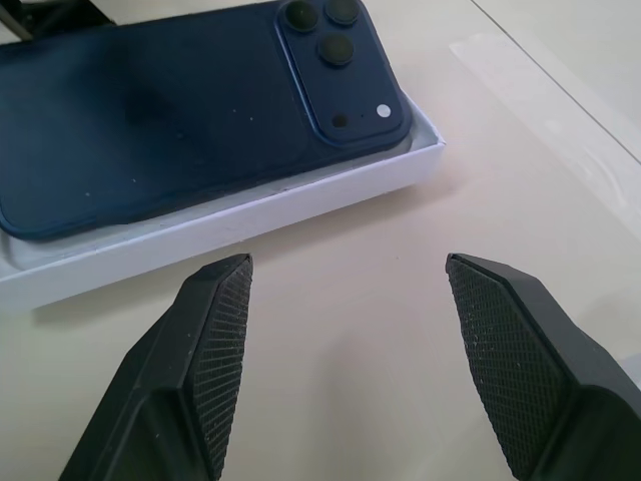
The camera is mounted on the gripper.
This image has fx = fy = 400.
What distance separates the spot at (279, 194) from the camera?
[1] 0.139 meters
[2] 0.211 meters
1
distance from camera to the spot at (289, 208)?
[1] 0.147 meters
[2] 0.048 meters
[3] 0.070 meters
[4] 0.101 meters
1
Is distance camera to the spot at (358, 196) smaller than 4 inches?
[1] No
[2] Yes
1
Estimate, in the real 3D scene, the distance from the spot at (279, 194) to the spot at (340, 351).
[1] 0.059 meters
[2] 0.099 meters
1
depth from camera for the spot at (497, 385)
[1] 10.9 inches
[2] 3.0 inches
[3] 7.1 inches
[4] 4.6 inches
2
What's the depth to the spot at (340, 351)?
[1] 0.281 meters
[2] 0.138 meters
2
